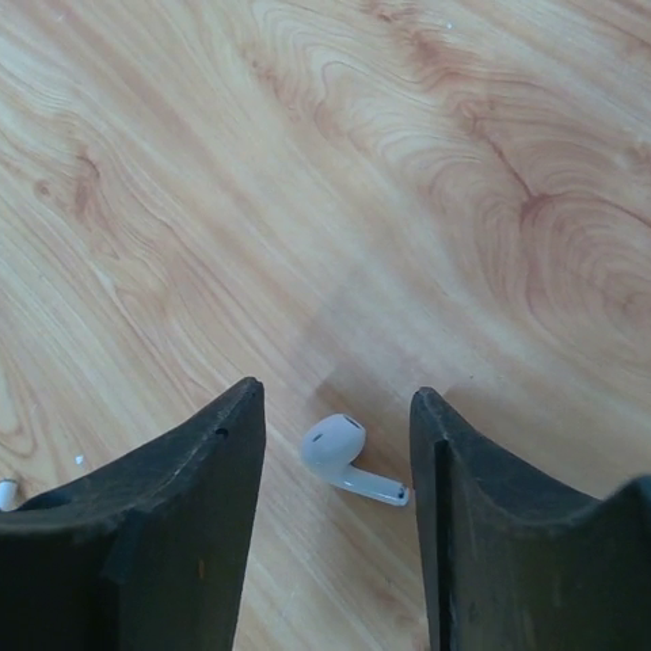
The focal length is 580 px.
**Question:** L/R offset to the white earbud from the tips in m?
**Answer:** left by 0.001 meters

